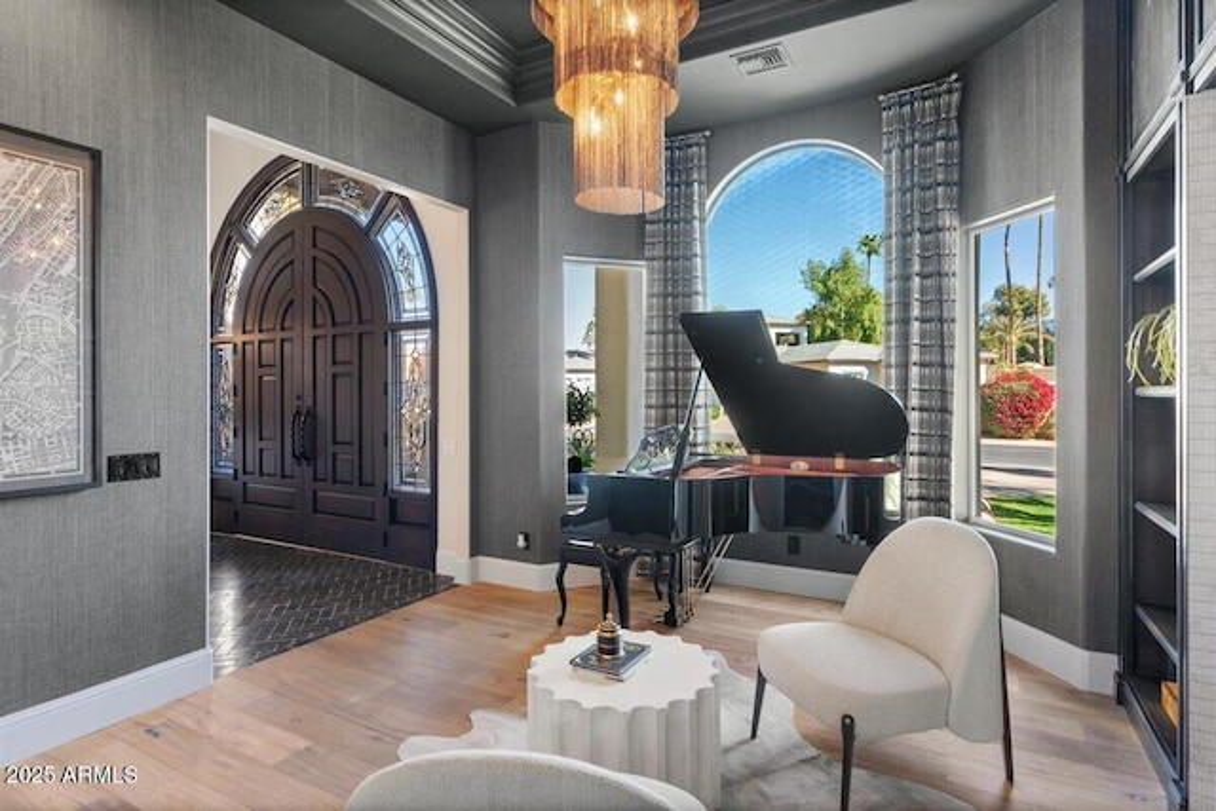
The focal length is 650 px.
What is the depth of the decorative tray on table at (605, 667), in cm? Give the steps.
Edges: (569, 660), (645, 660)
Physical size ≈ 25.7 cm
Apparent size = 645 - 569 = 76 px
Depth = focal length * physical size / apparent size = 650 * 25.7 / 76 = 219.8 cm
